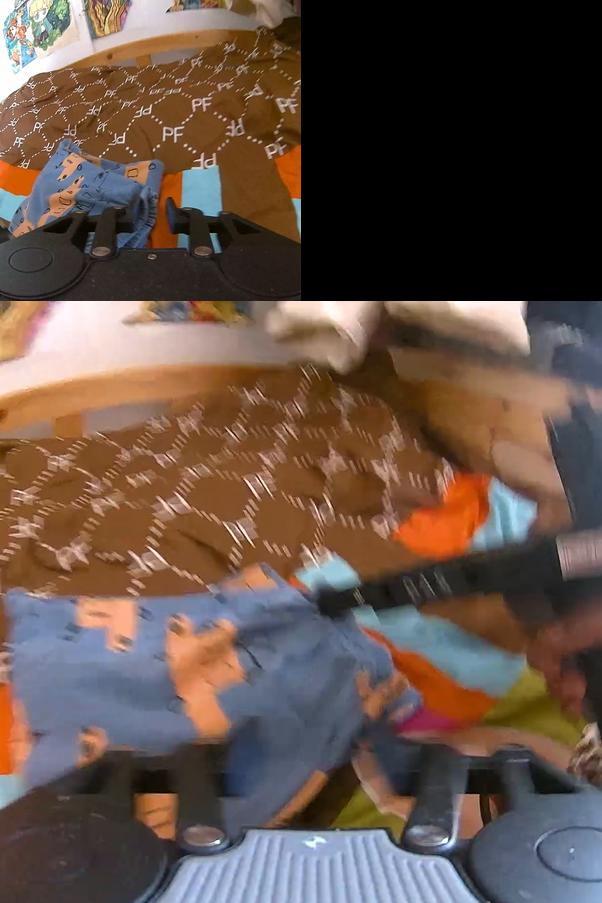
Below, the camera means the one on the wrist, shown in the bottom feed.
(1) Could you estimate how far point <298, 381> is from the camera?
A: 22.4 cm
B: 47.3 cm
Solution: B: 47.3 cm
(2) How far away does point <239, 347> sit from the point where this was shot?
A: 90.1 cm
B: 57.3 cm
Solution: B: 57.3 cm
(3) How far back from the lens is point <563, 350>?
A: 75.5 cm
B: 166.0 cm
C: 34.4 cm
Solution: C: 34.4 cm
